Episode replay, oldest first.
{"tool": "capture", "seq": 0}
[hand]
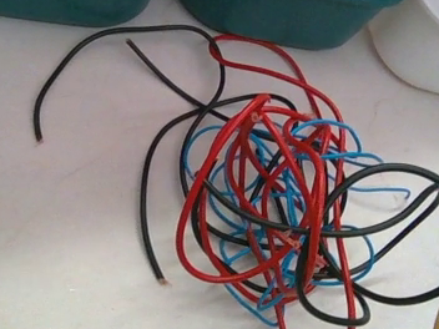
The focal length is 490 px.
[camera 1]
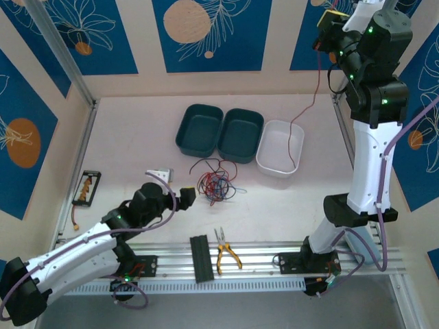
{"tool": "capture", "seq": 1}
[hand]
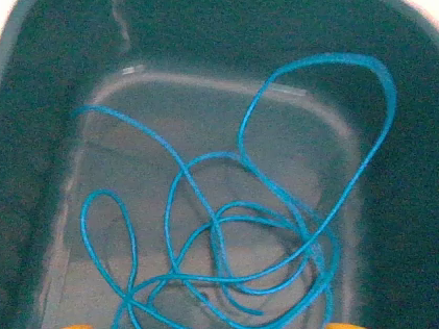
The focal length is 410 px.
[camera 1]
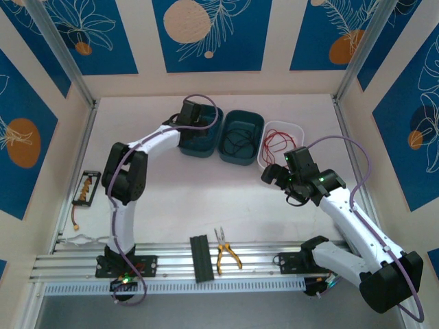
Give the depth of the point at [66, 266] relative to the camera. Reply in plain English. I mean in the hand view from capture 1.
It's about 17 centimeters away.
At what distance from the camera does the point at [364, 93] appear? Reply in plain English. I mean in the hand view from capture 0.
Roughly 37 centimeters.
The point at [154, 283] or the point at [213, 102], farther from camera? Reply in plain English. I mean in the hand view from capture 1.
That's the point at [213, 102].
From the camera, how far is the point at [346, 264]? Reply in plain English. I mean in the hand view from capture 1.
Its depth is about 18 centimeters.
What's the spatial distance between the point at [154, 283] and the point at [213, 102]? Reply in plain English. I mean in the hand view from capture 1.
Around 9 centimeters, point to point.
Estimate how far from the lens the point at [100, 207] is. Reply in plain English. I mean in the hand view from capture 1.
Maybe 18 centimeters.
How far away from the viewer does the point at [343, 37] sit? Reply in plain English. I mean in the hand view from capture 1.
Around 18 centimeters.
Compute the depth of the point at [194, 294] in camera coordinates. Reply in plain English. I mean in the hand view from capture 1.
Close to 17 centimeters.
